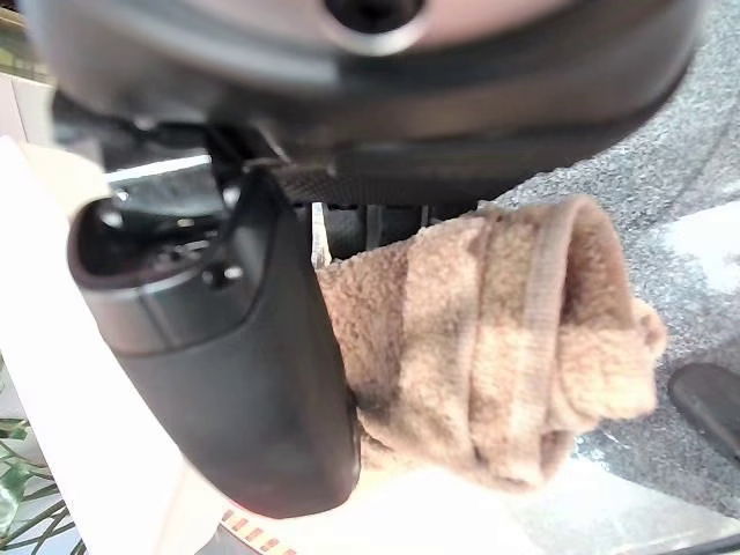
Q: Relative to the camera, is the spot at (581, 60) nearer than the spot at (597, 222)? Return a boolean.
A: True
